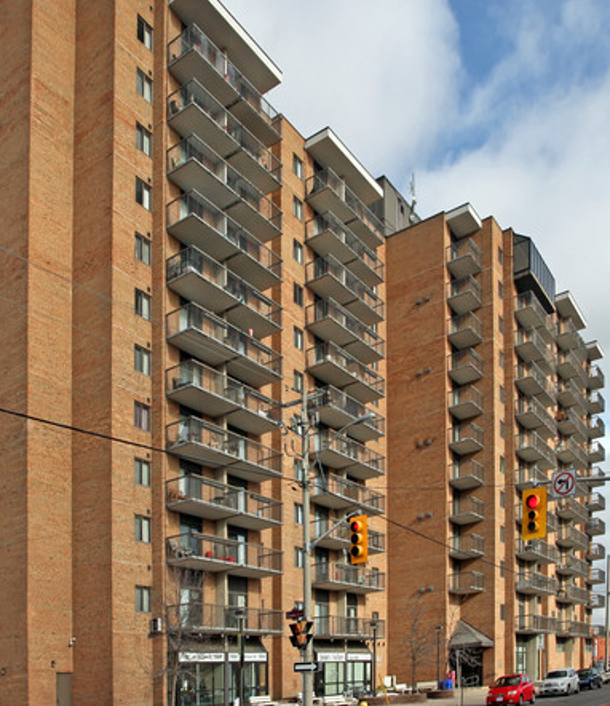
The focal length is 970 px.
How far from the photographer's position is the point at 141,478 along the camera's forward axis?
3966cm

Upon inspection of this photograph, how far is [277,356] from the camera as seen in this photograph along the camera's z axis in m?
49.2

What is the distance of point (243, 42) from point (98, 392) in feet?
66.5

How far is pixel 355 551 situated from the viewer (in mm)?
26229

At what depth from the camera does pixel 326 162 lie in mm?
59564

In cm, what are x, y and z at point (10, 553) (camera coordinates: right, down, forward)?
(-1139, 775, 3735)

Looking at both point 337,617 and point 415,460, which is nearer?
point 337,617

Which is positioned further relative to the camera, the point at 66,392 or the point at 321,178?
the point at 321,178

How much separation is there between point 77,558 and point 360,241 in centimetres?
3115

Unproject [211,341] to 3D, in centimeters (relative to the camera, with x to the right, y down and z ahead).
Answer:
(-408, -53, 4228)

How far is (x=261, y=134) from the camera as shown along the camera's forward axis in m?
51.3

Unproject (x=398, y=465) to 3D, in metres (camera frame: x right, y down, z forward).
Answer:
(6.33, 7.64, 67.58)

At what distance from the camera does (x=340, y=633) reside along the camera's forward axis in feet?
176

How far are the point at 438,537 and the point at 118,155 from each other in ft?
115

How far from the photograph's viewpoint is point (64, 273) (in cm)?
4050

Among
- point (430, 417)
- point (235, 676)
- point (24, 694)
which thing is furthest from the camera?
point (430, 417)

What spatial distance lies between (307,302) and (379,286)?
48.4 feet

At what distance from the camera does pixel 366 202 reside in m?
67.7

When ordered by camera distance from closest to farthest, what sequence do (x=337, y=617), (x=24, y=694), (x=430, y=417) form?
(x=24, y=694)
(x=337, y=617)
(x=430, y=417)

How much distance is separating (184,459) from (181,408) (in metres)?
2.24

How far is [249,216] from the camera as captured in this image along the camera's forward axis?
4866cm

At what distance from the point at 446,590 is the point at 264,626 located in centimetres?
1930
